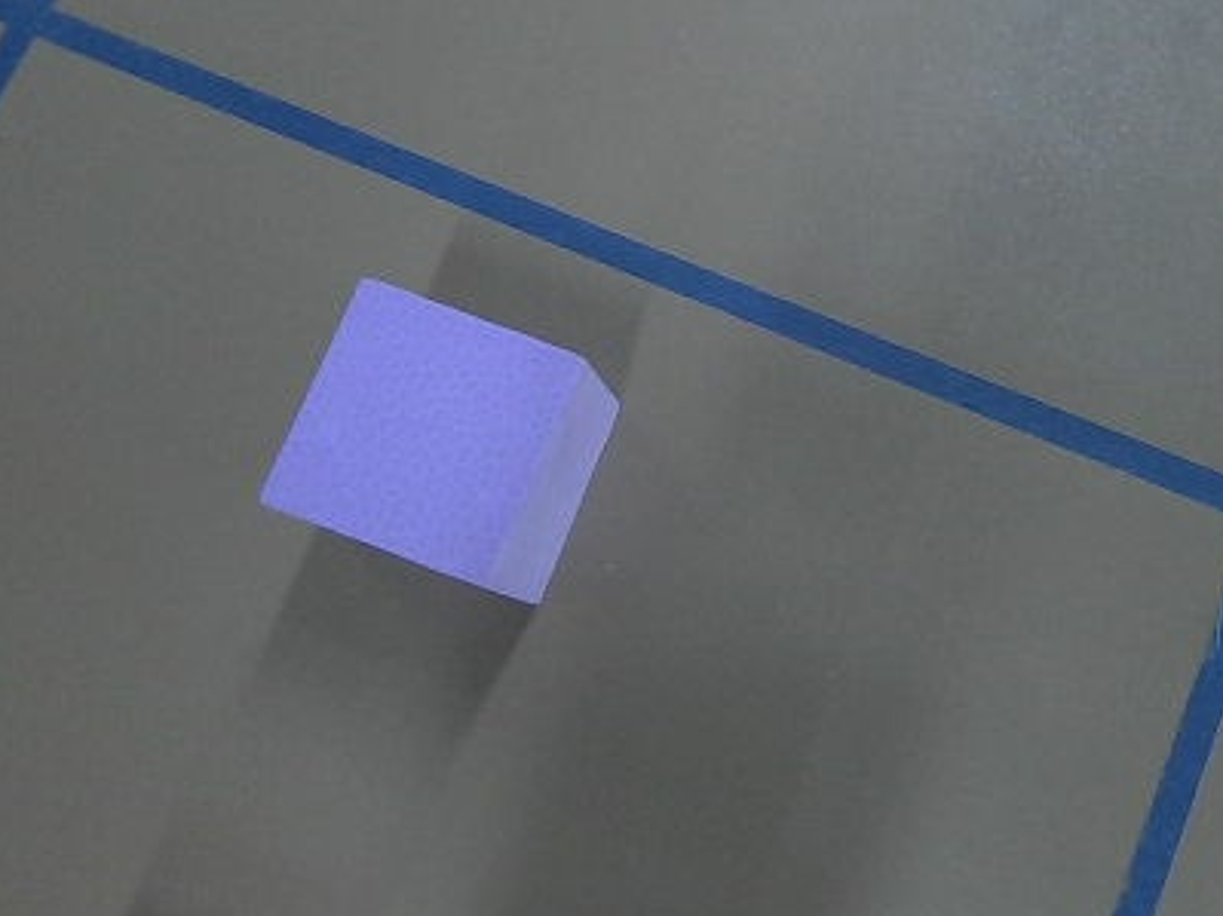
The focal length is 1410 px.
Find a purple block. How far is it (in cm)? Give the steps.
Pixel: (442, 445)
Edge pixels: (311, 388), (583, 491)
Apparent size = sqrt((583 - 311)^2 + (491 - 388)^2) = 291 px
True size: about 7.7 cm
Depth = focal length * true size / apparent size = 1410 * 7.7 / 291 = 37.3 cm
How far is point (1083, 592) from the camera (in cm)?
39.7
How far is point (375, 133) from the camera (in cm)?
43.1
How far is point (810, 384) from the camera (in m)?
0.412
